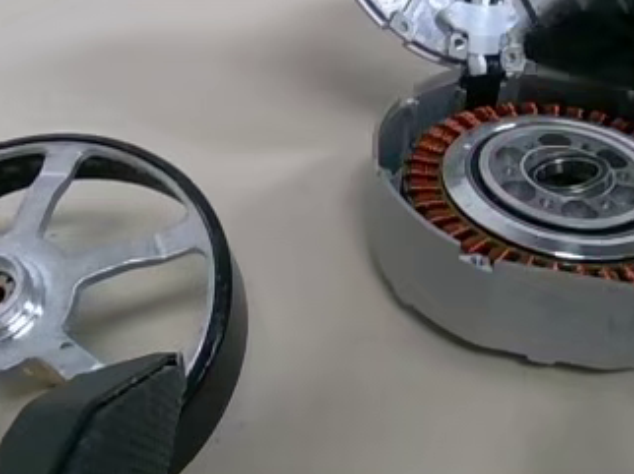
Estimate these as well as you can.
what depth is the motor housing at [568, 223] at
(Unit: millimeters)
It's 165 millimeters away.
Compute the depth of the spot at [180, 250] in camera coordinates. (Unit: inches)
About 6.3 inches.
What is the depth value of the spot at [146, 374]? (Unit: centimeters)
It's 9.2 centimeters away.
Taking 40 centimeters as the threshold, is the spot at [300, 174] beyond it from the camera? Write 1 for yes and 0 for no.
0
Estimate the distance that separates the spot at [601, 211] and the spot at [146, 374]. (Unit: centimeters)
Around 11.5 centimeters.
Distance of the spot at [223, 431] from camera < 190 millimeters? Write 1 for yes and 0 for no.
1
